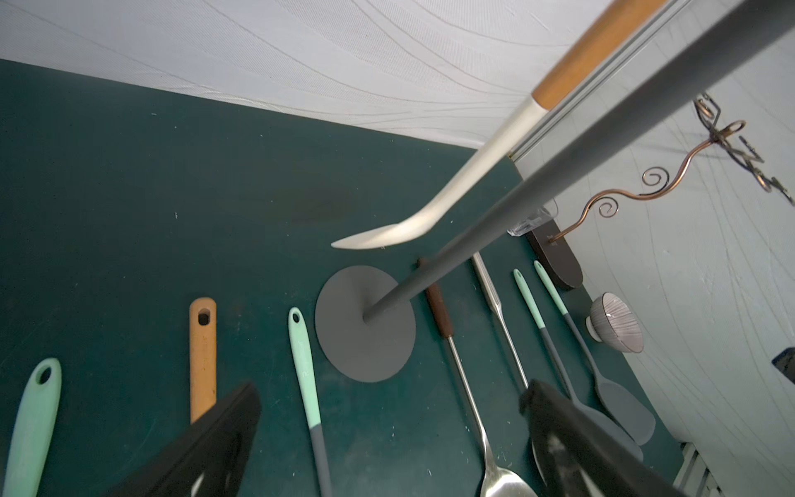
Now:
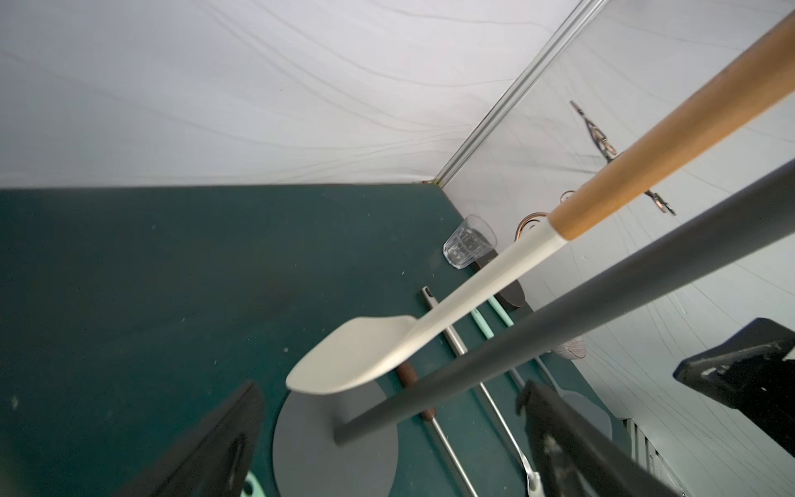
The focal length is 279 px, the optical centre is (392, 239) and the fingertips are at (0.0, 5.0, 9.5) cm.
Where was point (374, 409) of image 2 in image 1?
[391, 292]
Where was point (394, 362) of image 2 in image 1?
[408, 229]
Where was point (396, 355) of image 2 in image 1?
[409, 222]
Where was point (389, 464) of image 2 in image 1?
[402, 350]
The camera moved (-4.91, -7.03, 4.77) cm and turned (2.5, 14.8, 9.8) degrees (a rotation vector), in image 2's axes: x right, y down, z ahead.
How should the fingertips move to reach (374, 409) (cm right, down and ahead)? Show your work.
Match in image 1: (391, 292)
Lens distortion: small
With the camera's turn undone = (391, 292) rotated by (-2.5, -14.8, -9.8) degrees = (328, 312)
Disparity in y = 312 - 409 = -97 px
Pixels from centre = 312 - 239 = 73 px
Depth = (focal length * move down - pixels from centre * move ahead) / disparity = (279 * (-7.03) - 73 * 4.77) / (-97) = (-1961.37 - 348.21) / (-97) = -2309.58 / (-97) = 23.8 cm
Right of the camera ~ -1.5 cm
Down from the camera ~ 13.6 cm
From the fingertips = (right, down, depth) - fingertips = (-1.5, 13.6, 23.8) - (0.0, 5.0, 9.5) = (-1.5, 8.6, 14.3) cm
Would the fingertips close on that exact spot? no
